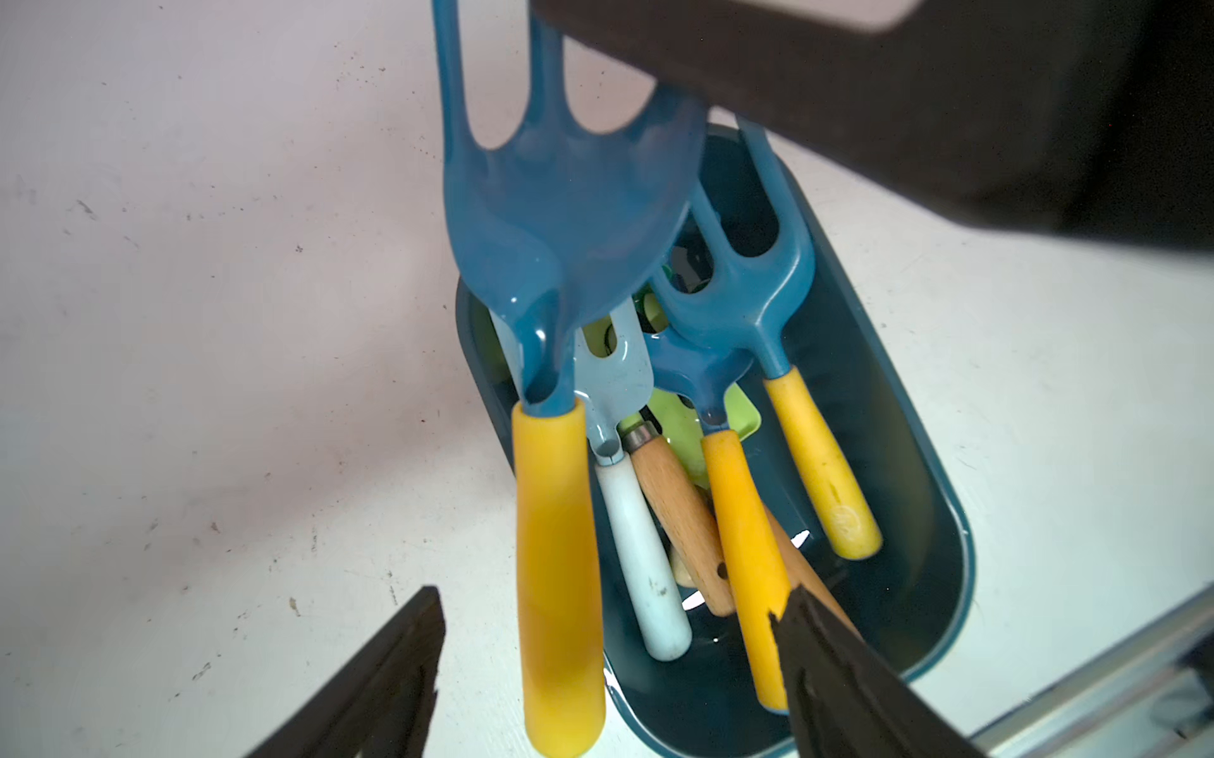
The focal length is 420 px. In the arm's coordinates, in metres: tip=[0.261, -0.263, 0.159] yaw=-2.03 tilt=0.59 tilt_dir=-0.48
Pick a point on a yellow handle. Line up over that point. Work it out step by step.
Yellow handle: at (566, 659)
Spot straight below the gripper: (607, 587)
Error right in the picture ≈ -0.011 m
Error up in the picture ≈ -0.016 m
Picture right, in the arm's axes = (cos(yaw), sin(yaw)) = (cos(-2.03), sin(-2.03)) = (-0.443, -0.896)
Picture up, in the arm's axes = (-sin(yaw), cos(yaw)) = (0.896, -0.443)
Move = error right · picture right + error up · picture up = -0.011 · (-0.443, -0.896) + (-0.016) · (0.896, -0.443) = (-0.009, 0.017) m
Goal = tip + move = (0.261, -0.263) + (-0.009, 0.017) = (0.252, -0.246) m
Distance to move = √((-0.009)² + 0.017²) = 0.019 m
Lined up before moving (within 0.02 m)? 0.019 < 0.02, so yes
